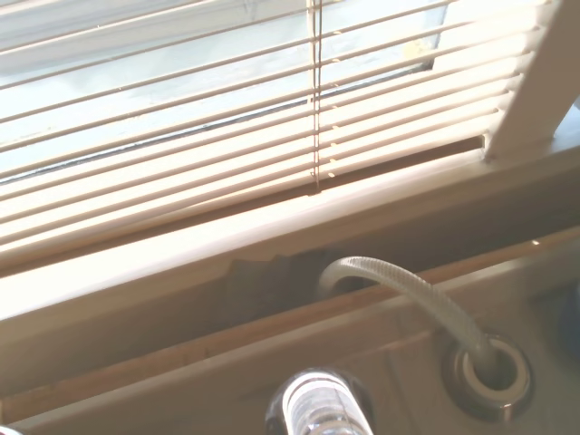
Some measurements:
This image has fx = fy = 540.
1. Where along the depth axis is the spot at pixel (48, 140), counting from the camera in centimeters? A rough figure will do.
31
2. If I'm looking through this camera, how far away is the spot at pixel (488, 129) in centimeters? A rough figure will do.
45
3. Tell me whether the spot at pixel (198, 225) is closer to the camera than the spot at pixel (166, 411). Yes or no?
no
